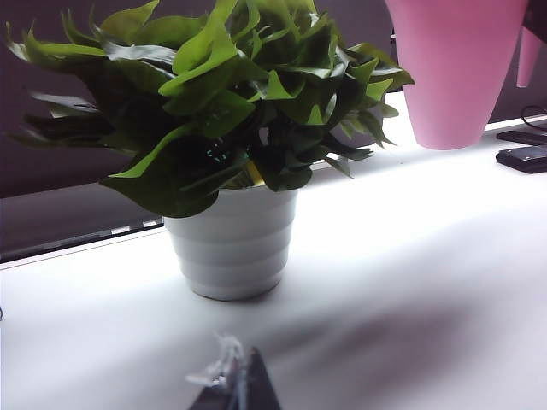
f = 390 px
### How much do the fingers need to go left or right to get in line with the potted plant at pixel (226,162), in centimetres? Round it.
left 3 centimetres

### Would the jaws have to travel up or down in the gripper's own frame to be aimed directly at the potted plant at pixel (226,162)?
down

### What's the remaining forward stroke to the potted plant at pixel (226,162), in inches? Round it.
8 inches

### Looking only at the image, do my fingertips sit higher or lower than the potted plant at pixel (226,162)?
lower

